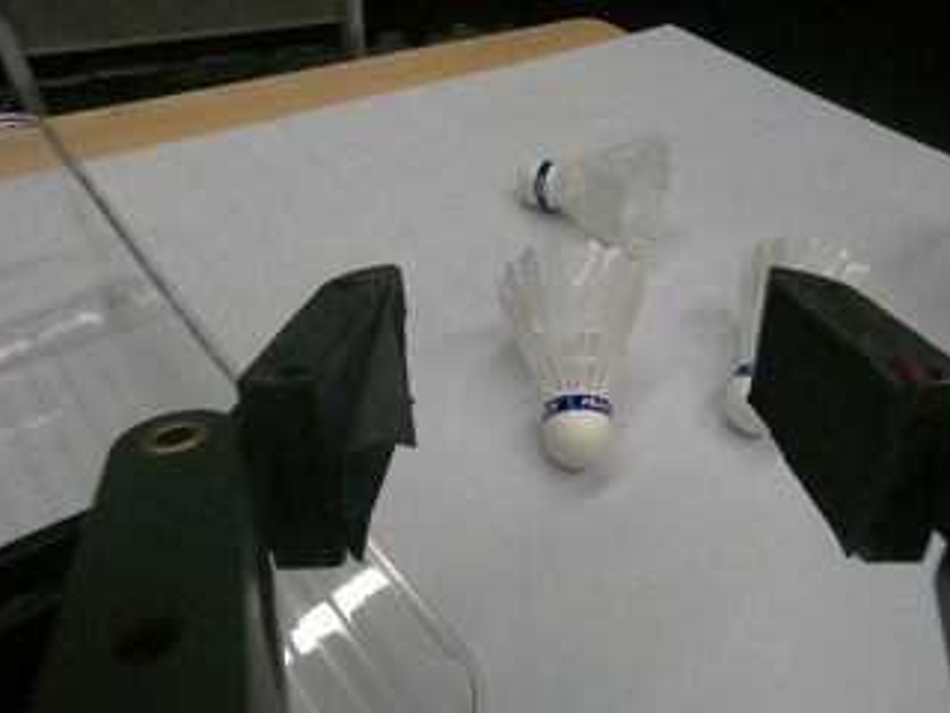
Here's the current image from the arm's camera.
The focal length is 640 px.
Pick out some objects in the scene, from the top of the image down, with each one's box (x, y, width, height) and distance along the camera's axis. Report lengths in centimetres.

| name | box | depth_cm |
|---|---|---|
| white shuttlecock | [520, 134, 151, 124] | 30.8 |
| white shuttlecock | [724, 238, 155, 199] | 26.7 |
| white shuttlecock | [499, 241, 145, 228] | 24.0 |

